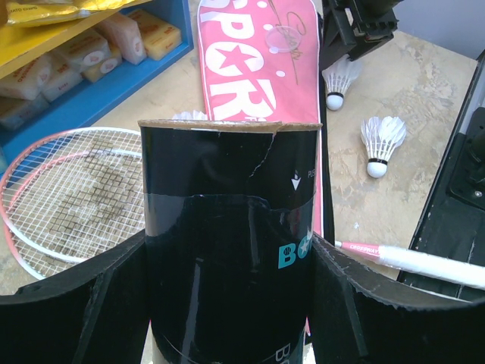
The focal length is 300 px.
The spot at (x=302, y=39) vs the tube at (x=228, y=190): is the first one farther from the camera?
Yep

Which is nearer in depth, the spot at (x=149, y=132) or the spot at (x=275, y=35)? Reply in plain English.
It's the spot at (x=149, y=132).

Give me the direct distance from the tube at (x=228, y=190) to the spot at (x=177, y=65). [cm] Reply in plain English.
It's about 51.1 centimeters.

